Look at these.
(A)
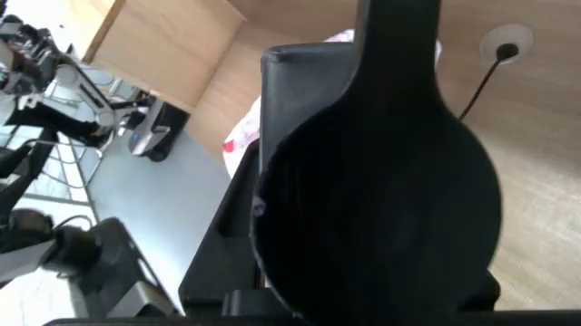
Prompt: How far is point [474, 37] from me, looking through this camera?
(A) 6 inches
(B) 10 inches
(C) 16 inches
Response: (C)

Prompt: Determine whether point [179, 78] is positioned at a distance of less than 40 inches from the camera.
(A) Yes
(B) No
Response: (A)

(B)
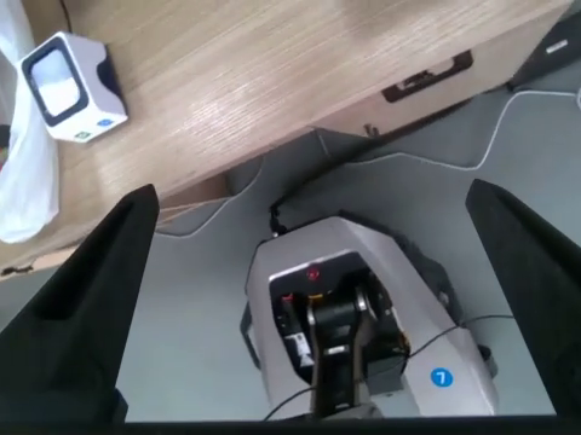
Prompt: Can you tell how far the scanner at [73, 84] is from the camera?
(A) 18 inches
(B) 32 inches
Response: (A)

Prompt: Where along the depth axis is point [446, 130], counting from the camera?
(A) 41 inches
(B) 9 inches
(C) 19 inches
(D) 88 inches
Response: (A)

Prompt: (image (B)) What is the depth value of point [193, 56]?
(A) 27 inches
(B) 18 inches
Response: (B)

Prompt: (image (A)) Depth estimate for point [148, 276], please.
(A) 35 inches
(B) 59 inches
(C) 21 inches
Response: (C)

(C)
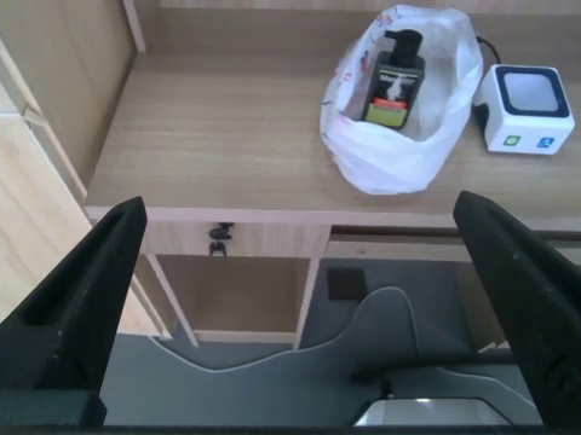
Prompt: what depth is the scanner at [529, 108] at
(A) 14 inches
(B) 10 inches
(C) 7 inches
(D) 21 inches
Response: (D)

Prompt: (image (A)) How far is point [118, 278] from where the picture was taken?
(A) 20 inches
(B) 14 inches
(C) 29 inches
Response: (A)

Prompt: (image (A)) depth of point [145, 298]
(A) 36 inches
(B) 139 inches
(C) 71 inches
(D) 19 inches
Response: (D)

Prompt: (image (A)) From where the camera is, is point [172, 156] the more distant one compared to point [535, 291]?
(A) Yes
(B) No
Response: (A)

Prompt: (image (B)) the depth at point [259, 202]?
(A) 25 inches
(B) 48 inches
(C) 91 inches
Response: (B)

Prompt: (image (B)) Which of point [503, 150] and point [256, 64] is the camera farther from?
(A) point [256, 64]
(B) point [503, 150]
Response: (B)

